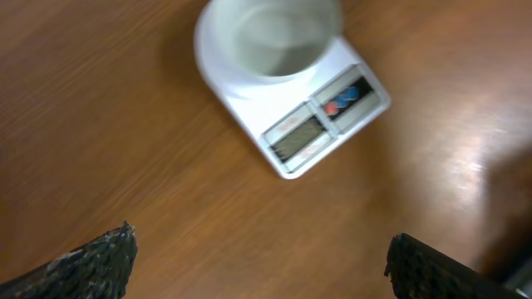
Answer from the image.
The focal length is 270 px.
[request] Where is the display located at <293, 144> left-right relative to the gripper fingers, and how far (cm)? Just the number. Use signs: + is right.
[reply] +3.0
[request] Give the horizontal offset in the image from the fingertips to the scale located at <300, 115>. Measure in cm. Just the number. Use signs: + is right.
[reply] +3.9
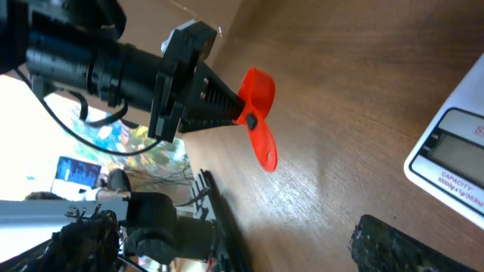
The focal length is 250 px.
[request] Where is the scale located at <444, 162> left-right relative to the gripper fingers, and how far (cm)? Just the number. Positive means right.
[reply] +14.8
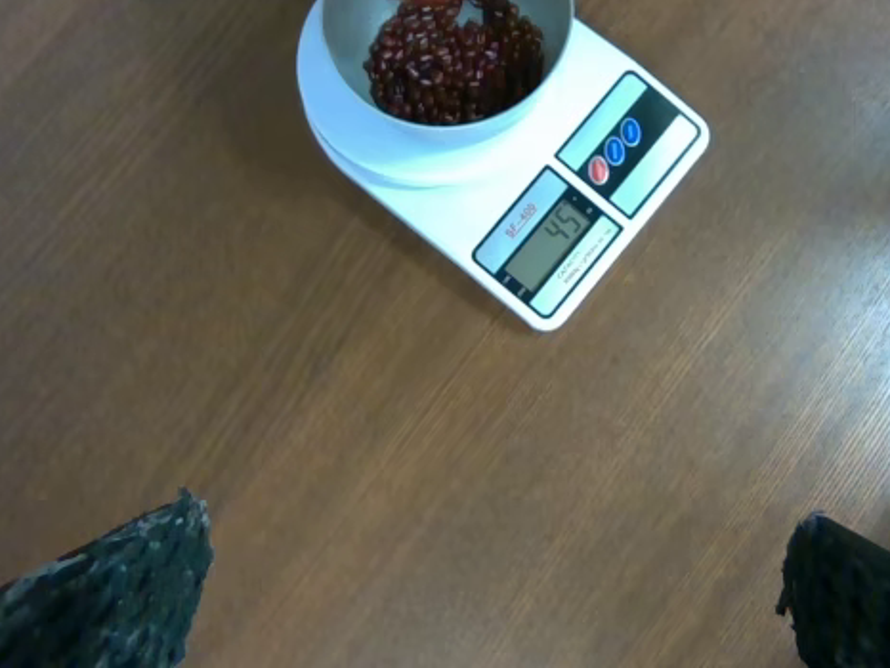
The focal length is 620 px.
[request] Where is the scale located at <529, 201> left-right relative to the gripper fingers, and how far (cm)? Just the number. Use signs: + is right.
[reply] +1.3
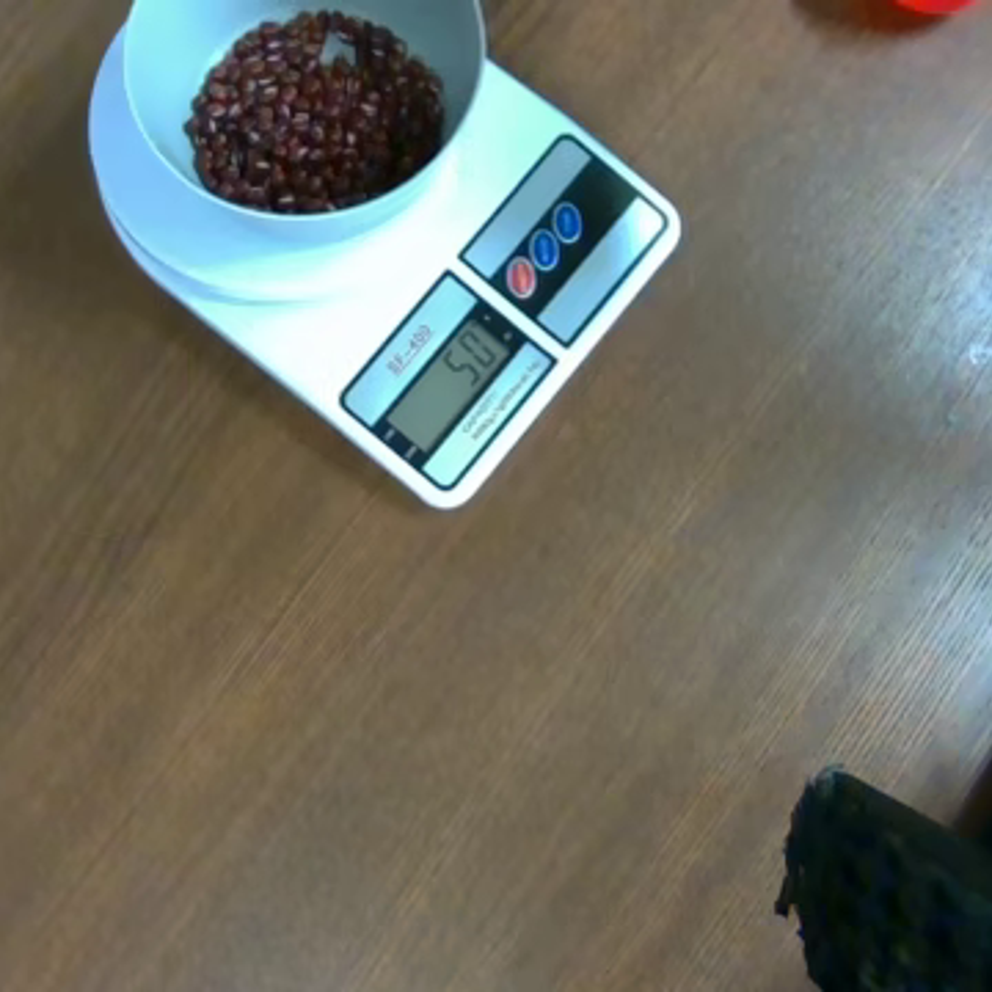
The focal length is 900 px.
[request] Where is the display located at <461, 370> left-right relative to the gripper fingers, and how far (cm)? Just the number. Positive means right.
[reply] +2.8
